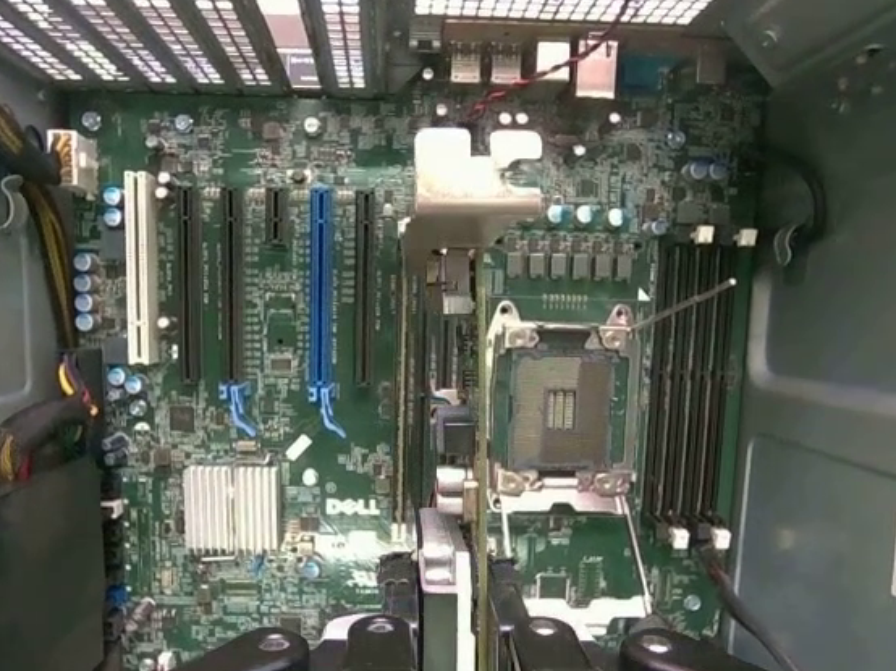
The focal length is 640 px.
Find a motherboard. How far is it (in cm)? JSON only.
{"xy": [290, 385], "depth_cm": 30.4}
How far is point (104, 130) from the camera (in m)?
0.288
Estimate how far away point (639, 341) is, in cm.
30.7
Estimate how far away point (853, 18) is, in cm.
19.9
